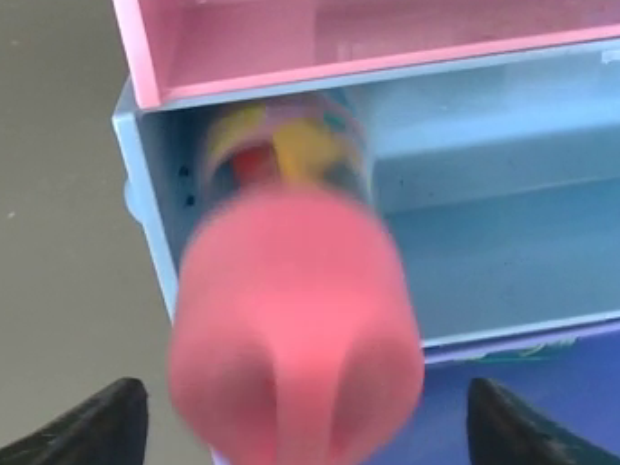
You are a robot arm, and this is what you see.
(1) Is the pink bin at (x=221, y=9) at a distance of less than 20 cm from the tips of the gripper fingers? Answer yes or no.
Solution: Yes.
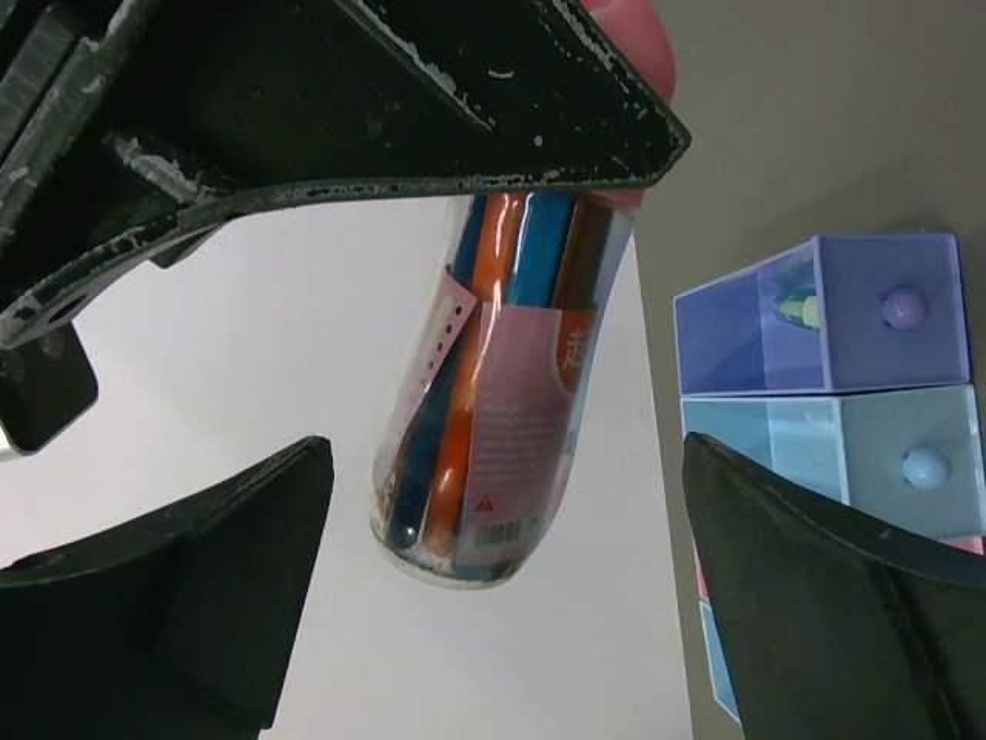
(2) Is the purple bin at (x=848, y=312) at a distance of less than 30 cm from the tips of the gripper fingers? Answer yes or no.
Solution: Yes.
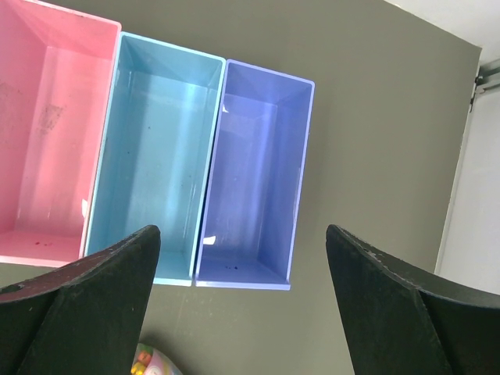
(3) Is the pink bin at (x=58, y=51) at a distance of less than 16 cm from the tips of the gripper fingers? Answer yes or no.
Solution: No.
